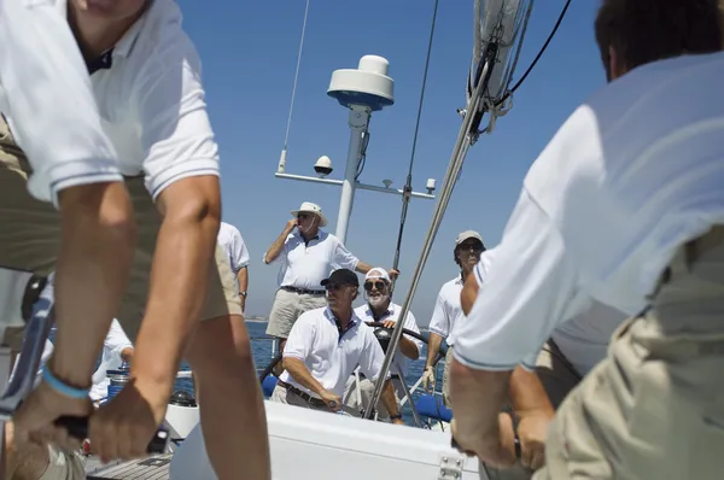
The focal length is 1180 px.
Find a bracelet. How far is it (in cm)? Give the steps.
Position in the image: (63, 386)
Opposite edges: (42, 374), (87, 397)
Size in pixels = sqrt((87 - 42)^2 + (397 - 374)^2) = 51 px
True size: about 6.5 cm
Distance from the camera = focal length * true size / size in pixels = 1180 * 6.5 / 51 = 150.4 cm
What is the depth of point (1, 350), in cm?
164.2
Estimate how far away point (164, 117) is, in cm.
179.7
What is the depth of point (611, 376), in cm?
144.7
